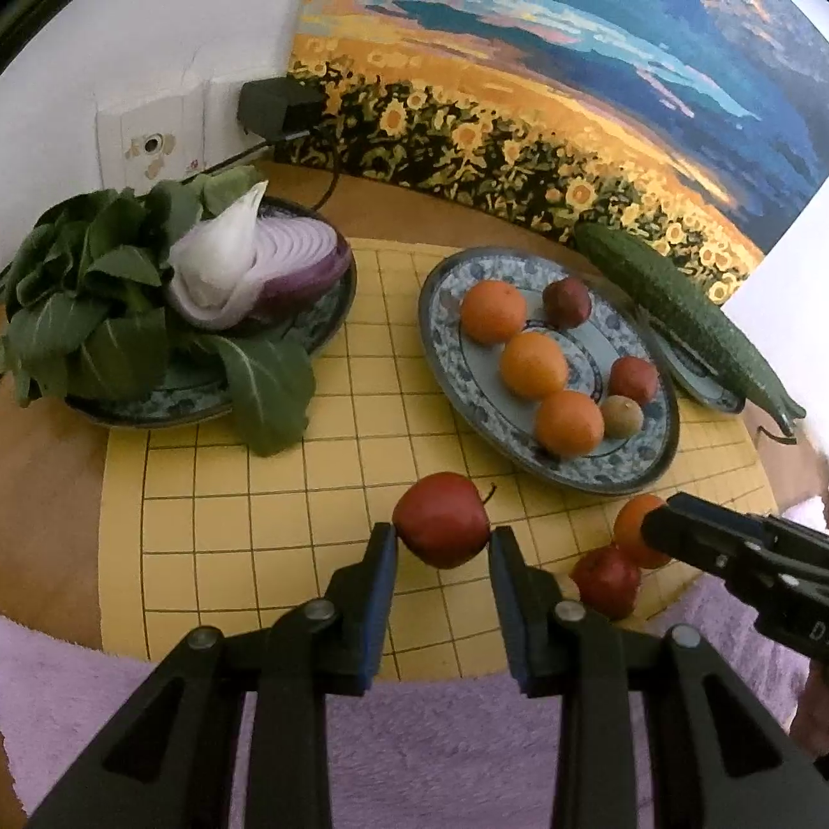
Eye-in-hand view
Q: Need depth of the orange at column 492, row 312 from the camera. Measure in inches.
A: The orange at column 492, row 312 sits about 7.3 inches away.
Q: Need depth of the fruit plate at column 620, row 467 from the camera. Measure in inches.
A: The fruit plate at column 620, row 467 sits about 7.5 inches away.
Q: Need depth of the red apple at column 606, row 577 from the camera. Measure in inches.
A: The red apple at column 606, row 577 sits about 5.6 inches away.
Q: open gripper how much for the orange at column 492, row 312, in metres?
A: That'd be about 0.034 metres.
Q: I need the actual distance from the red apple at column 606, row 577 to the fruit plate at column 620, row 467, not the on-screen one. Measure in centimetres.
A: Best guess: 7.0 centimetres.
